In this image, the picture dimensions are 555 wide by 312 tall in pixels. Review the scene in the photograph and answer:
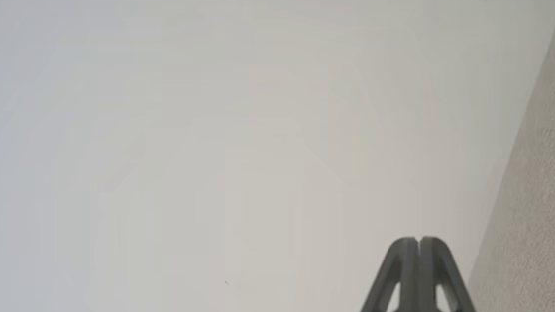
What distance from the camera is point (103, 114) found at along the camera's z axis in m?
0.668

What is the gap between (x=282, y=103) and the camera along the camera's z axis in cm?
64.9

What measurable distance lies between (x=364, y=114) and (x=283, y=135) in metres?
0.109

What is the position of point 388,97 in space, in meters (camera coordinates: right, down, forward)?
(0.140, -0.077, 0.622)

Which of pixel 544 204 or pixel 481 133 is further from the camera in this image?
pixel 481 133

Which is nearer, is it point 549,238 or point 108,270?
point 549,238

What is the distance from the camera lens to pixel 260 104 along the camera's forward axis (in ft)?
2.150

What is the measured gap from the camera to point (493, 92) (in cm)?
58.9

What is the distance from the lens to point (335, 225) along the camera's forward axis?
0.707 meters

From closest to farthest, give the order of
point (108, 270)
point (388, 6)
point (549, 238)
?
point (549, 238)
point (388, 6)
point (108, 270)

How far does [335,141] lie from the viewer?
2.155 feet

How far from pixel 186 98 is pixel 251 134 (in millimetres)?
86

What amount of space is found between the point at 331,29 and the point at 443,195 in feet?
0.885

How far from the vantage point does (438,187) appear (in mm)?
658

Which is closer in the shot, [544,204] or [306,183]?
[544,204]

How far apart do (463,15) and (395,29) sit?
0.082m

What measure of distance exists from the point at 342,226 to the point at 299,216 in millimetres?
62

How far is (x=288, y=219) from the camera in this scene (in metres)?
0.712

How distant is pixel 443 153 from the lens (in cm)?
63.6

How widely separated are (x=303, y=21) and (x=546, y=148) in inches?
14.58

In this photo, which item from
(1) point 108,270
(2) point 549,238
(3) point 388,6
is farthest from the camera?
(1) point 108,270

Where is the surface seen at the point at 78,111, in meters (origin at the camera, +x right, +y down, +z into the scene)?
(-0.226, -0.050, 0.667)

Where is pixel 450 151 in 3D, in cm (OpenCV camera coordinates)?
(22.9, -1.0, 63.3)
